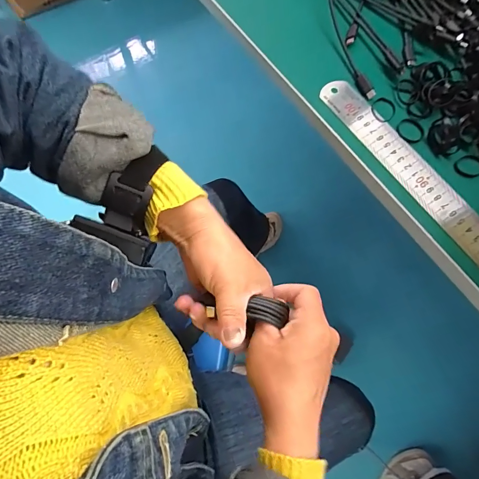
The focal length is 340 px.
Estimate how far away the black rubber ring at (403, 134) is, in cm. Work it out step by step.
Edges: (396, 130), (424, 130)
Actual size ≈ 2.9 cm
Size in the image = 424 − 396 = 28 px
Distance from the camera = focal length × actual size ÷ size in the image = 340 × 2.9 ÷ 28 = 35.2 cm
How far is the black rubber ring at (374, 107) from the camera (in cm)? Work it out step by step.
Edges: (375, 99), (393, 117)
Actual size ≈ 2.6 cm
Size in the image = √((393 − 375)² + (117 − 99)²) = 25 px
Distance from the camera = focal length × actual size ÷ size in the image = 340 × 2.6 ÷ 25 = 35.4 cm
